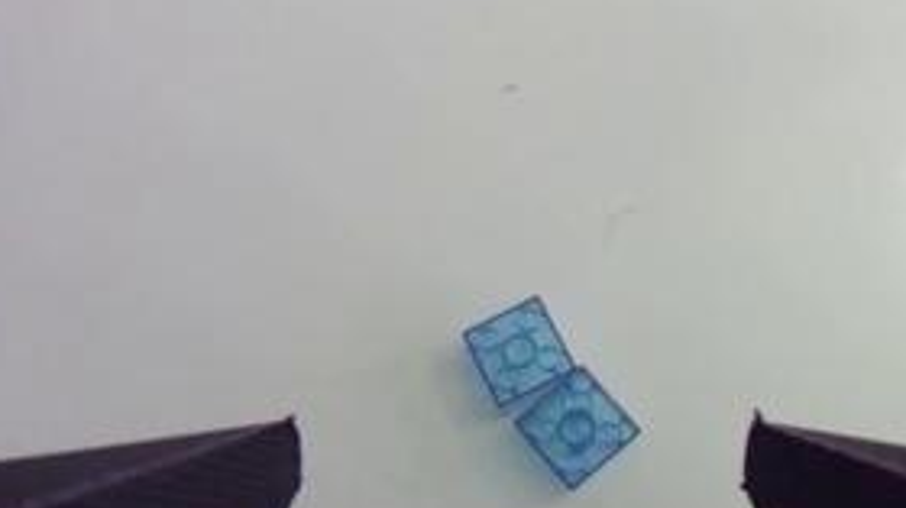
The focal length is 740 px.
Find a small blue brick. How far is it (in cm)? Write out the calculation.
Pixel: (574, 422)
Edges: (548, 395), (606, 461)
Size in the image = sqrt((606 - 548)^2 + (461 - 395)^2) = 88 px
Physical size: about 3.1 cm
Depth = focal length * physical size / size in the image = 740 * 3.1 / 88 = 26.1 cm
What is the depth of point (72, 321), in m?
0.299
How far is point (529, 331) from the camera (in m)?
0.262
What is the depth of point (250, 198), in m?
0.312
